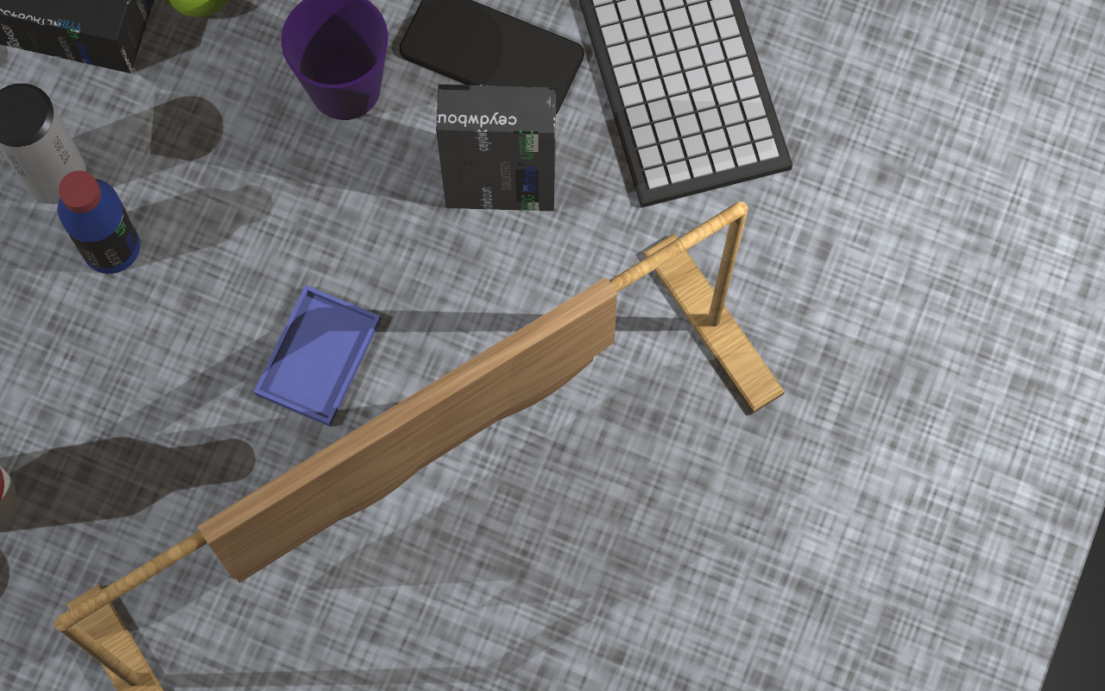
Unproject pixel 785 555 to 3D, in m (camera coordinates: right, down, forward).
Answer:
(0.184, 0.166, 1.743)

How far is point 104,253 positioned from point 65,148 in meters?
0.09

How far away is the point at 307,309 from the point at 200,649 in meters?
0.29

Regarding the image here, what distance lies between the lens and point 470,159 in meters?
1.72

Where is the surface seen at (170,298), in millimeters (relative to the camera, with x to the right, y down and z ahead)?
(-312, -38, 1803)

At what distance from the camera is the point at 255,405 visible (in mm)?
1777

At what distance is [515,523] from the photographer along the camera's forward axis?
175.0 cm

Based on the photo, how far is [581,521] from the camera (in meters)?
1.75

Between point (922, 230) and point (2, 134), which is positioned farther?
point (922, 230)

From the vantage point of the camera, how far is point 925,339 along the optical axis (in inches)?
70.64

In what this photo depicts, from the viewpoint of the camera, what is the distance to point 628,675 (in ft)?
5.63

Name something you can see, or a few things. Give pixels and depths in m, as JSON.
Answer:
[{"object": "can", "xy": [36, 141], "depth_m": 1.703}, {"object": "box", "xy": [497, 146], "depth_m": 1.691}]

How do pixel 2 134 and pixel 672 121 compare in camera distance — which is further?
pixel 672 121

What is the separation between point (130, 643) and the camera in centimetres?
171.0

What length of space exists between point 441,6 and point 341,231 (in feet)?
0.70

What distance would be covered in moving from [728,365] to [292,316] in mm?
355

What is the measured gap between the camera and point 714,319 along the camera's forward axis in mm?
1766
